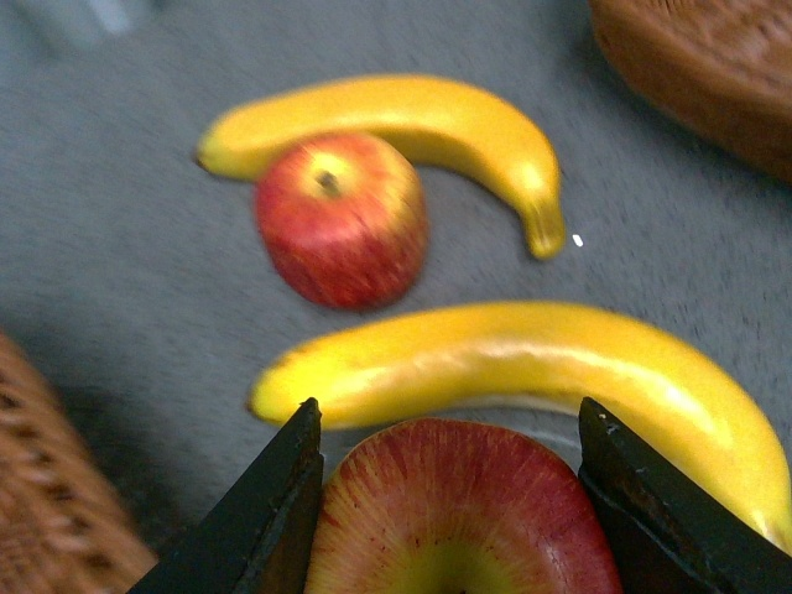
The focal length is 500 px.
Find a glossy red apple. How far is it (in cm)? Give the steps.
Pixel: (460, 521)
Edge pixels: (322, 506), (590, 506)
Span in pixels = 590 − 322 = 268 px
Real span ≈ 4.6 cm
Depth = focal length × real span / span in pixels = 500 × 4.6 / 268 = 8.6 cm
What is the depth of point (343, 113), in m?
0.24
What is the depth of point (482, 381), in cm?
17.4
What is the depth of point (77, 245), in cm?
26.1
